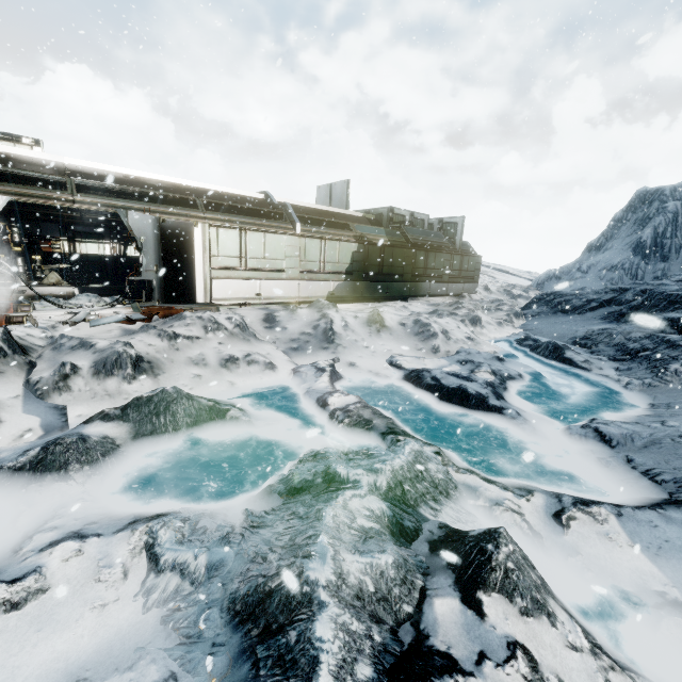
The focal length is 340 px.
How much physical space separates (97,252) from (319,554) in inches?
747

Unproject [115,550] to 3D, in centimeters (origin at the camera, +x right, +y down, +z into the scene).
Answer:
(-207, 193, 314)

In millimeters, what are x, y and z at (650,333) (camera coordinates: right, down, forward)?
(11029, -285, 12148)

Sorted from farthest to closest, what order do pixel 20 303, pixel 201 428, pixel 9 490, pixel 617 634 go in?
pixel 20 303 > pixel 201 428 > pixel 9 490 > pixel 617 634

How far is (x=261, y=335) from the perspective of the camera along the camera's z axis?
34.7ft

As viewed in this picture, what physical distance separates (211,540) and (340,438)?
112 inches

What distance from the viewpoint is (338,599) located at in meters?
2.43

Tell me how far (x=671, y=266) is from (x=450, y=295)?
20.1 metres

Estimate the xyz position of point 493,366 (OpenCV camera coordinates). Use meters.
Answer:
(4.31, 0.71, 9.62)

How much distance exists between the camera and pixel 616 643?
2873mm

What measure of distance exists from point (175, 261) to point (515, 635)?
1202 centimetres

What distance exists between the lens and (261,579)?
107 inches

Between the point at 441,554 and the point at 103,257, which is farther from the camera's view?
the point at 103,257

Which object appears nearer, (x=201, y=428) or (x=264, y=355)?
(x=201, y=428)

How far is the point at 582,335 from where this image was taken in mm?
14203

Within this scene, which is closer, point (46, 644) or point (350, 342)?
point (46, 644)

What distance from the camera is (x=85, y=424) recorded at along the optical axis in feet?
17.3

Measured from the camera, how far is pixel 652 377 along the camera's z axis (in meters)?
9.09

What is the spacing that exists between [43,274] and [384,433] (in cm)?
1636

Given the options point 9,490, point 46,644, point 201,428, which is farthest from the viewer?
point 201,428

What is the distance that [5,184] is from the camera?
346 inches

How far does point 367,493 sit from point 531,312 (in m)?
19.0

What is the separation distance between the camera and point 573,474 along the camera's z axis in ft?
17.0
